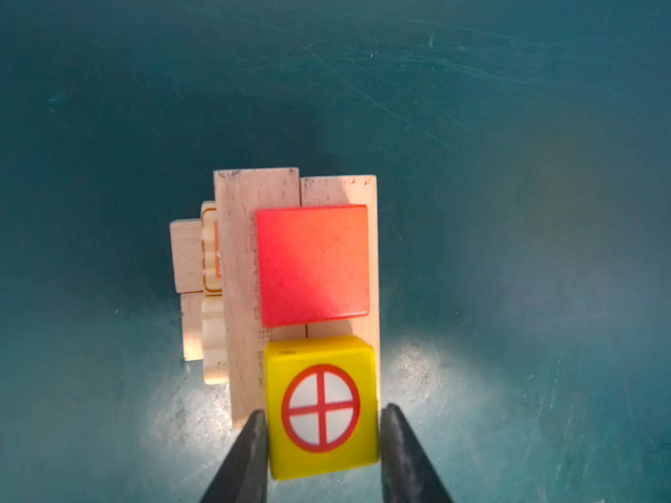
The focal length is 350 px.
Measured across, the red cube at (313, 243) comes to 3.0 centimetres.
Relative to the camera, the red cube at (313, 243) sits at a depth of 9.5 centimetres.
